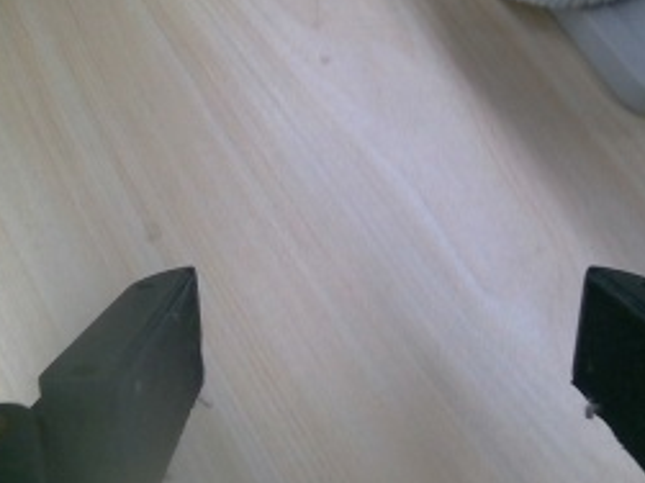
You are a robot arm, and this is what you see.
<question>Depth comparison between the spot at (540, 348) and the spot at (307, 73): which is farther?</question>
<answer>spot at (307, 73)</answer>
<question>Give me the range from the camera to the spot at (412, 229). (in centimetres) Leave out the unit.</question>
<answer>18.2</answer>
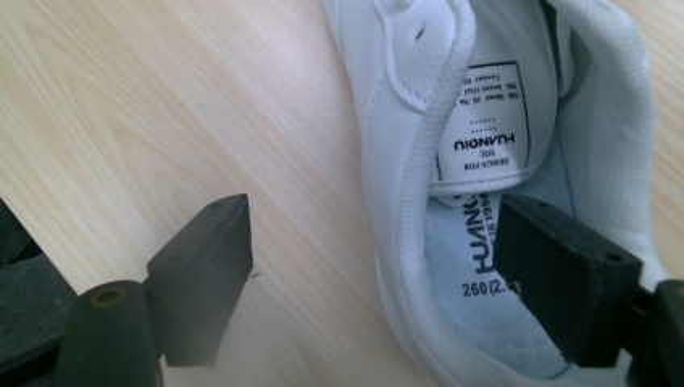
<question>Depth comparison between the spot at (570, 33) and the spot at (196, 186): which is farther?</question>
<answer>spot at (196, 186)</answer>
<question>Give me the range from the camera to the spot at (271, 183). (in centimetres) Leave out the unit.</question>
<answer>18.9</answer>
